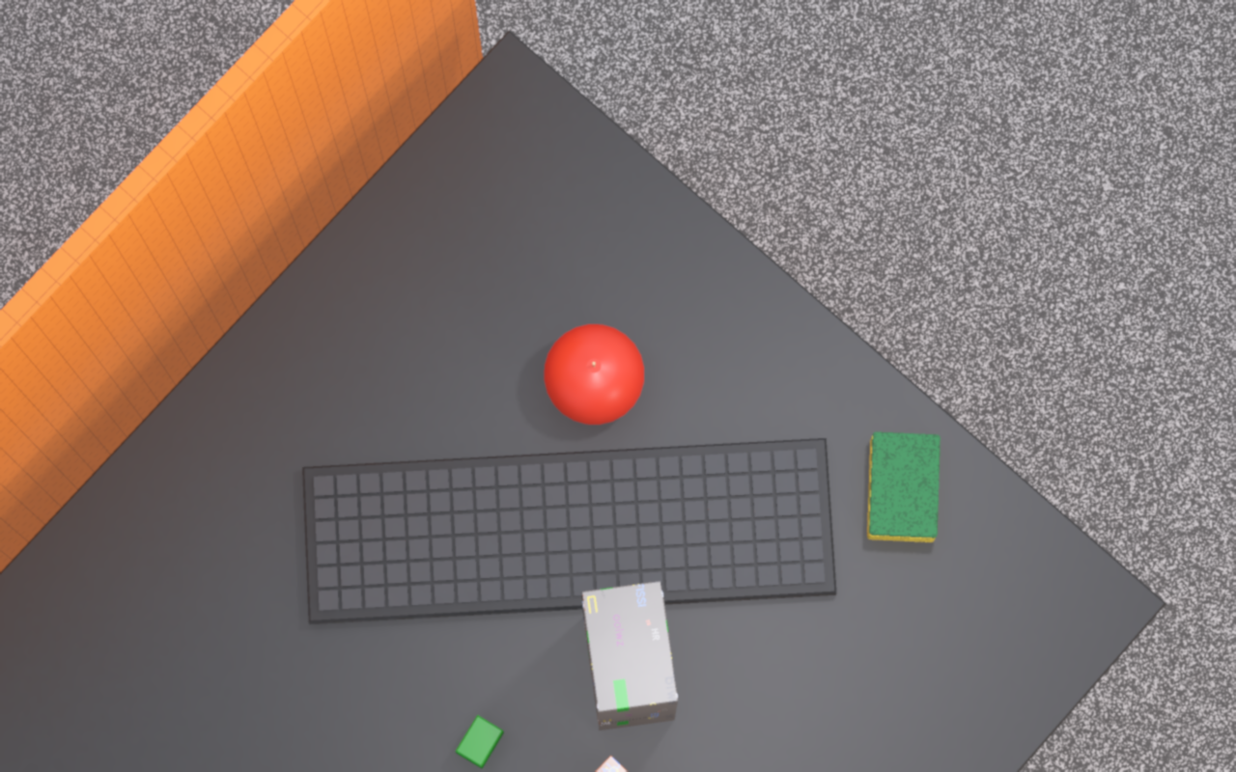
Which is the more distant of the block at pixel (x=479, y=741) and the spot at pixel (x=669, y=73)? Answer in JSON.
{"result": "spot at pixel (x=669, y=73)"}
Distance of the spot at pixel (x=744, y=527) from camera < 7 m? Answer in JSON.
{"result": true}
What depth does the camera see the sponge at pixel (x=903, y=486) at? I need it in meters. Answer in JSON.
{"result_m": 2.95}
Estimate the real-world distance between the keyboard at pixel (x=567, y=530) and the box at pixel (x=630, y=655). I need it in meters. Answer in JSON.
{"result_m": 0.20}
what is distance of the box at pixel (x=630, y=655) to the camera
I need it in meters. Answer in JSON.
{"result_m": 2.79}
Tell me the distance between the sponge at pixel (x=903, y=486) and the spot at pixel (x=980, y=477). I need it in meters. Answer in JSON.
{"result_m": 0.07}
